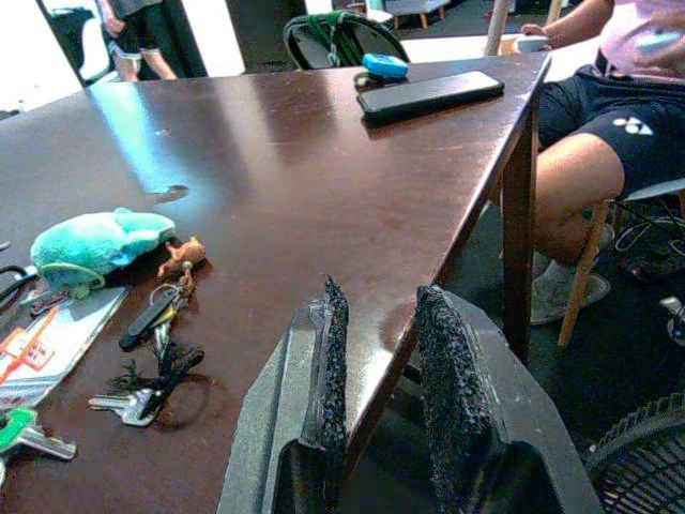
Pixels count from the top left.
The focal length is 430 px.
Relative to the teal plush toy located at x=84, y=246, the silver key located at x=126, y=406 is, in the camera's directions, 0.070 m right, 0.081 m down and 0.082 m back.
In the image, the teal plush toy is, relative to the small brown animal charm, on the left.
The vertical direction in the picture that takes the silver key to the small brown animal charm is up.
